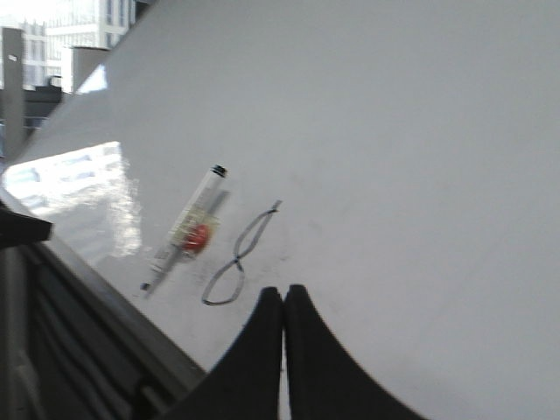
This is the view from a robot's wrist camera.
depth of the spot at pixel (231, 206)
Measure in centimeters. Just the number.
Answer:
42.7
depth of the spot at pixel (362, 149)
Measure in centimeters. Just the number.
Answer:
37.1
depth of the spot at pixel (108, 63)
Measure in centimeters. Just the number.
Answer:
85.7
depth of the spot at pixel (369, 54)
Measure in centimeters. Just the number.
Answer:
42.3
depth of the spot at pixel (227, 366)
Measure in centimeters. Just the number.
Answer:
7.5
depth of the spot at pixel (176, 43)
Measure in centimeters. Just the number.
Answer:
70.9
